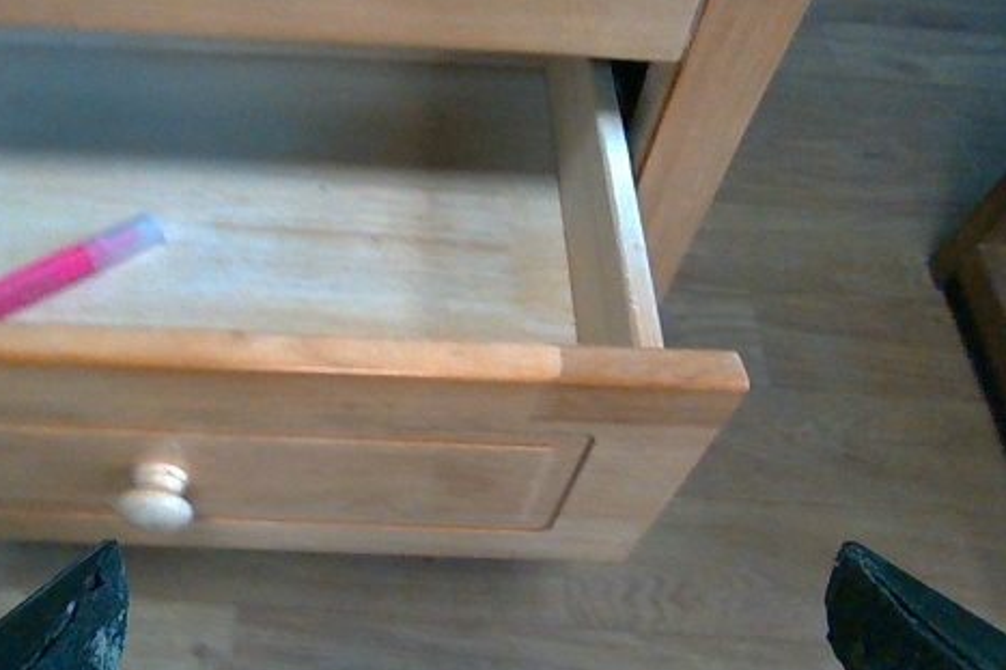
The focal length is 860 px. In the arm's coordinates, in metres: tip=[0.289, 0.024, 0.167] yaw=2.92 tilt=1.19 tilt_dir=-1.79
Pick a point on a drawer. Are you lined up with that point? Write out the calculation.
Drawer: at (410, 380)
Where the gripper would land if lowered vertically: below the picture
Error right in the picture ≈ -0.003 m
Error up in the picture ≈ 0.104 m
Picture right, in the arm's axes = (cos(yaw), sin(yaw)) = (cos(2.92), sin(2.92)) = (-0.976, 0.220)
Picture up, in the arm's axes = (-sin(yaw), cos(yaw)) = (-0.220, -0.976)
Move = error right × picture right + error up × picture up = -0.003 × (-0.976, 0.220) + 0.104 × (-0.220, -0.976) = (-0.020, -0.102) m
Target = tip + move = (0.289, 0.024) + (-0.020, -0.102) = (0.269, -0.078) m
Distance to move = √((-0.020)² + (-0.102)²) = 0.104 m
Lined up (within 0.02 m)? 0.104 ≥ 0.02, so no
